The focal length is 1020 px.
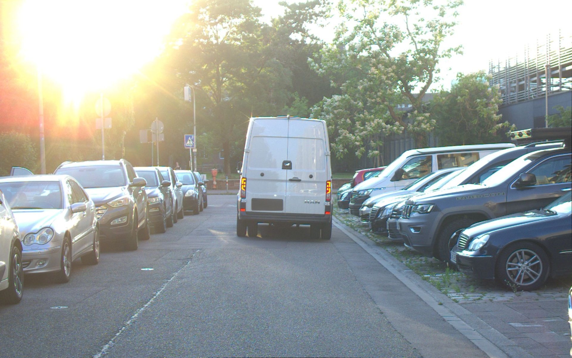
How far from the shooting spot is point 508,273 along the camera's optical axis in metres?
12.5

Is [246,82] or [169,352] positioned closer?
[169,352]

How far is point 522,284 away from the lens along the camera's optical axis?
490 inches

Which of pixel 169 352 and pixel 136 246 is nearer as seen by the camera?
pixel 169 352

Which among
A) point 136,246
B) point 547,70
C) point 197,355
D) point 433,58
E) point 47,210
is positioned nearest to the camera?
point 197,355

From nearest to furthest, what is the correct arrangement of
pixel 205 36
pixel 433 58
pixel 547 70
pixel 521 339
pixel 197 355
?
pixel 197 355 → pixel 521 339 → pixel 433 58 → pixel 547 70 → pixel 205 36

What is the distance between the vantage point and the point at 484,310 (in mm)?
11276

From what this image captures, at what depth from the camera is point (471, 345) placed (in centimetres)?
914

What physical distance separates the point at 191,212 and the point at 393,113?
110 feet

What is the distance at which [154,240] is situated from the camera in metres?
21.3

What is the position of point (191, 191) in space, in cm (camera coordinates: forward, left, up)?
(3019, 274, -48)

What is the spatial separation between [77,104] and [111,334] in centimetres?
3181

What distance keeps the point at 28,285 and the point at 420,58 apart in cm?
4975

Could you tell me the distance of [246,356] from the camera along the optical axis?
8.08 metres

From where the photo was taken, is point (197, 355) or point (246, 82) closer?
point (197, 355)

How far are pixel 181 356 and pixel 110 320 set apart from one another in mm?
2039

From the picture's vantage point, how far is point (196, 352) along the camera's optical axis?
827 cm

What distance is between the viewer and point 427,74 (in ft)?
198

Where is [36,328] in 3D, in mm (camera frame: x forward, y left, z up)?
(9484, 2303, -1408)

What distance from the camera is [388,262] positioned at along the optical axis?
1733 centimetres

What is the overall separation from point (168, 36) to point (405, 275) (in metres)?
65.1

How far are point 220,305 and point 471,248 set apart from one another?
12.5 ft

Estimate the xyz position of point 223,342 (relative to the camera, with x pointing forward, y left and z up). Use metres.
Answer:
(8.77, 0.52, -1.42)
